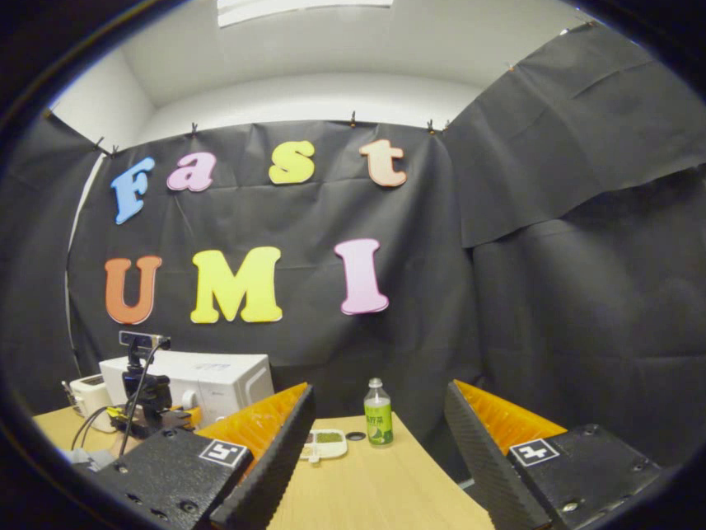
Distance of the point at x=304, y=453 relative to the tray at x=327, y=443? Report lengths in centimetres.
7.4 centimetres.
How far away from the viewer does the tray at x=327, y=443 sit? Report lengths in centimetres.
51.4 centimetres.
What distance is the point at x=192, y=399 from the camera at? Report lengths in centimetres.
40.0 centimetres.
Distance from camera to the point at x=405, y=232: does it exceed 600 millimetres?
Yep.
